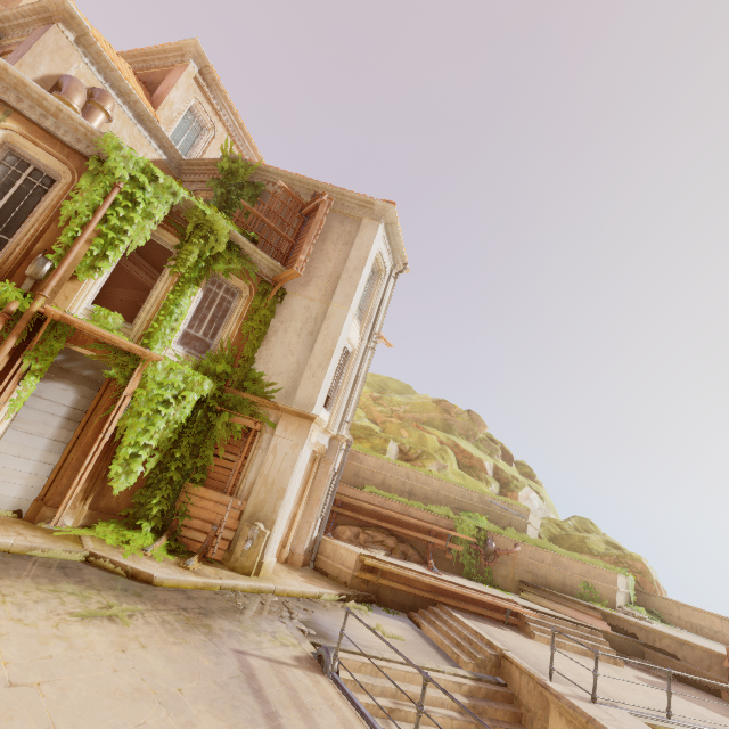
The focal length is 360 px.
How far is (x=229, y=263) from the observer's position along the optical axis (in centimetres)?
1164

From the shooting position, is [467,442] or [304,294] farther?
[467,442]

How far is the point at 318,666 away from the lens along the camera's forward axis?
6.33 meters

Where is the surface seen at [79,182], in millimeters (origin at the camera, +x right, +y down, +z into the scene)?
(-6941, -4420, 8867)

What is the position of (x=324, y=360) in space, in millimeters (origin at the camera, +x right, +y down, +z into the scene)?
(-1321, -130, 11906)

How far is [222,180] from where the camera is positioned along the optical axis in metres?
13.8

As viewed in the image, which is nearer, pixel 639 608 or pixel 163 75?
pixel 163 75

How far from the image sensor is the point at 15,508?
830 cm

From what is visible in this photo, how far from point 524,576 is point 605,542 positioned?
8922 mm

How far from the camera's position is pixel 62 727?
3559 millimetres

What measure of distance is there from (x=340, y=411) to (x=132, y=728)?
33.6 ft

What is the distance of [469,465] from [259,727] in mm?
22868

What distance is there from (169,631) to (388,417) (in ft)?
74.3

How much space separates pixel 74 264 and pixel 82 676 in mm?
8409

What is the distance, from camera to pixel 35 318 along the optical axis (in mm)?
8188

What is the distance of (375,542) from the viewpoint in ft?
45.6

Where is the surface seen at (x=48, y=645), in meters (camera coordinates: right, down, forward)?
(-4.04, 3.59, 4.66)

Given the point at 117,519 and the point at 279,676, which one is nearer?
the point at 279,676

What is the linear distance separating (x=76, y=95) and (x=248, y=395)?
32.3ft

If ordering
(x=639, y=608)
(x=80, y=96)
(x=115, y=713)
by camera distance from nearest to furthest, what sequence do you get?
(x=115, y=713), (x=80, y=96), (x=639, y=608)

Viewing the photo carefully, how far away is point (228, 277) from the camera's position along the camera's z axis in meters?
11.9

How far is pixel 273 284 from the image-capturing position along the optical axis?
12.6 metres

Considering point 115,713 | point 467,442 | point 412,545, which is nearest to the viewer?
point 115,713
